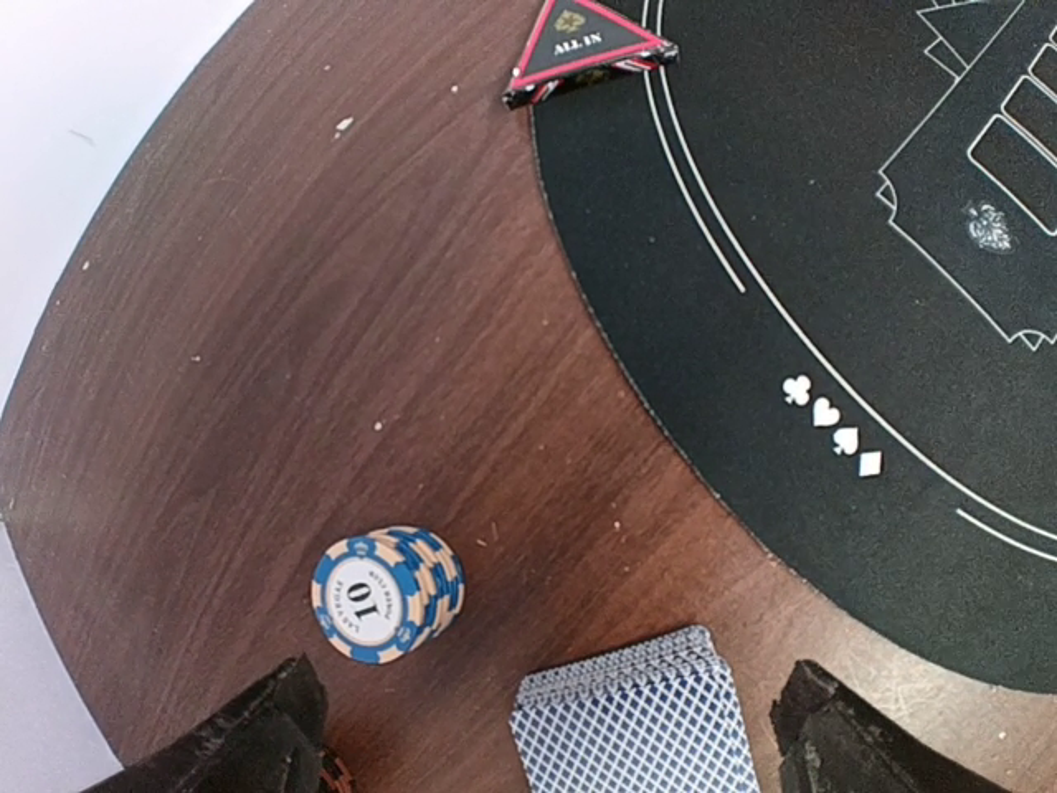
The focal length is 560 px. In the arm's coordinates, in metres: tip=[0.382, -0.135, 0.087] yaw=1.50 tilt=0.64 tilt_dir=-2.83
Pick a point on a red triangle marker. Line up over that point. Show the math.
Red triangle marker: pixel (582, 42)
Where the gripper would land: (613, 622)
Gap right in the image ≈ -0.003 m
Gap up in the image ≈ 0.207 m
Image right, in the arm's axes = (cos(yaw), sin(yaw)) = (cos(1.50), sin(1.50)) = (0.071, 0.997)
Image up, in the arm's axes = (-sin(yaw), cos(yaw)) = (-0.997, 0.071)
Move = gap right * image right + gap up * image up = -0.003 * (0.071, 0.997) + 0.207 * (-0.997, 0.071) = (-0.207, 0.012) m
New position = tip + move = (0.382, -0.135) + (-0.207, 0.012) = (0.175, -0.123) m
Length of the move = sqrt((-0.207)^2 + 0.012^2) = 0.207 m
Lined up to begin with (within 0.02 m)? 0.207 >= 0.02, so no
